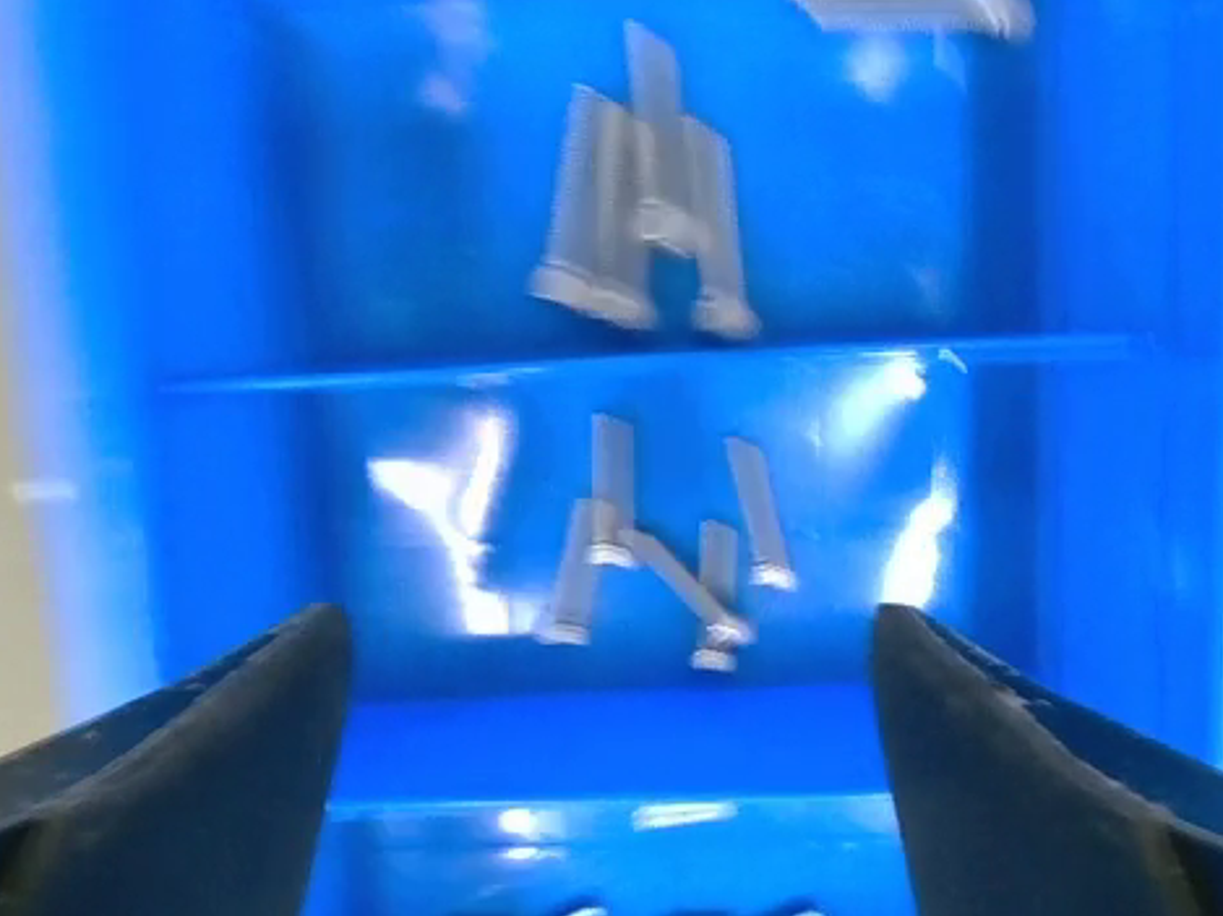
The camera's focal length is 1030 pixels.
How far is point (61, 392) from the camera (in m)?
0.168
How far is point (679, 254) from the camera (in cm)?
23.7
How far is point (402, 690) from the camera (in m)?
0.256
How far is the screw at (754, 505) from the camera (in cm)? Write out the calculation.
Physical size ≈ 3.8 cm
Opposite edges: (738, 439), (775, 589)
Size in pixels = √((775 - 738)² + (589 - 439)²) = 154 px
Depth = focal length × physical size / size in pixels = 1030 × 3.8 / 154 = 25.4 cm
